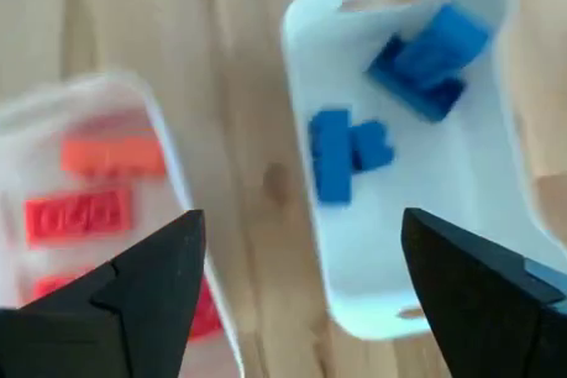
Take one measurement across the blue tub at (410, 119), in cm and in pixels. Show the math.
Actual size ≈ 14.9 cm
Edges: (305, 173), (516, 131)
Size in pixels = √((516 − 305)² + (173 − 131)²) = 215 px
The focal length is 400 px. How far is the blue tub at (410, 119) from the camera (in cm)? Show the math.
Depth = focal length × actual size ÷ size in pixels = 400 × 14.9 ÷ 215 = 27.7 cm
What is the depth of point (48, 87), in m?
0.290
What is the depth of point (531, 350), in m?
0.061
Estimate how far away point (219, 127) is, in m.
0.293
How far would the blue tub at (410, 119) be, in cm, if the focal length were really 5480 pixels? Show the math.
Depth = focal length × actual size ÷ size in pixels = 5480 × 14.9 ÷ 215 = 379.8 cm
